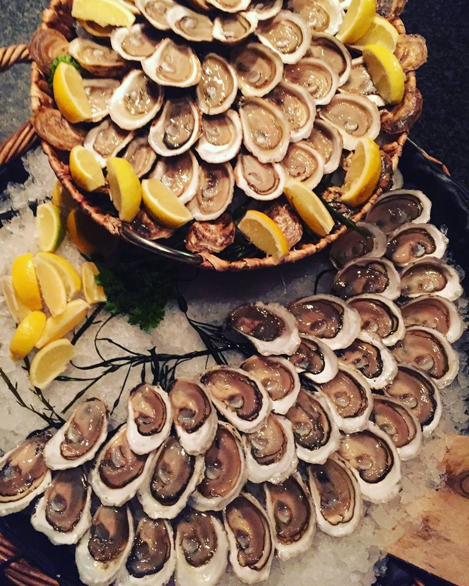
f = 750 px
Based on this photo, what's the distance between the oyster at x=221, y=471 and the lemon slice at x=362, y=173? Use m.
about 0.315 m
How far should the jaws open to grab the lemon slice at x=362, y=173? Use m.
about 0.031 m
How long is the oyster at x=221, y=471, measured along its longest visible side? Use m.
about 0.082 m
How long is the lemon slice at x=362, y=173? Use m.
about 0.065 m
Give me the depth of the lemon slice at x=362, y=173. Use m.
about 0.707 m
